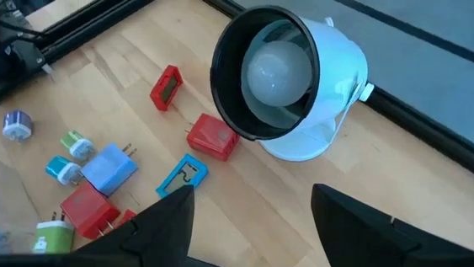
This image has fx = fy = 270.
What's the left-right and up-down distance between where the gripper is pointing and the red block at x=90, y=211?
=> left by 17.9 cm and down by 12.8 cm
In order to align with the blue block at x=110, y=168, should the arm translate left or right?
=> left
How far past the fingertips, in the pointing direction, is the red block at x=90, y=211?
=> 18.4 cm
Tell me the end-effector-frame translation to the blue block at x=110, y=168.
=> left by 16.6 cm, down by 8.9 cm and forward by 22.6 cm
